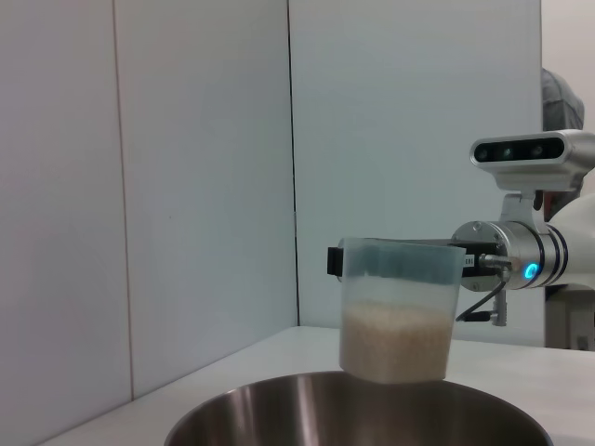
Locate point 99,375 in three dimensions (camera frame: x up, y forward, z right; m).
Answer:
(-0.162, 0.612, -0.206)

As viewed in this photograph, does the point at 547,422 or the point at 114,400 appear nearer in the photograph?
the point at 547,422

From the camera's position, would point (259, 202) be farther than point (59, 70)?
Yes

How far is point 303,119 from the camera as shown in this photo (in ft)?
3.175

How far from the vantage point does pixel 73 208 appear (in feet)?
1.909

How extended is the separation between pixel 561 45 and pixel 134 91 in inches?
73.92

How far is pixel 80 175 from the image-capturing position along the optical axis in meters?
0.589

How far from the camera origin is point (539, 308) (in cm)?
80.7

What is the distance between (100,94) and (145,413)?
346 millimetres

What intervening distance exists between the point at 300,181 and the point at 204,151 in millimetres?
249

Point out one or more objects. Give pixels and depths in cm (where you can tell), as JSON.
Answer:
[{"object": "bowl", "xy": [223, 424], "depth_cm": 38.3}, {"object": "cup", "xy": [403, 307]}]

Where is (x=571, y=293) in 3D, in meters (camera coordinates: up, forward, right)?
(-0.186, 1.562, 0.764)

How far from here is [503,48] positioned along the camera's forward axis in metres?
0.808

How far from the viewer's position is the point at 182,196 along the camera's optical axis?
72.8 centimetres

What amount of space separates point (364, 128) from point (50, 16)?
0.504 m

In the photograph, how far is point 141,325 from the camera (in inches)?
26.24

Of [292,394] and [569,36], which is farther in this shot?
[569,36]

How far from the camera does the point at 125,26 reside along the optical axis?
64.6 cm
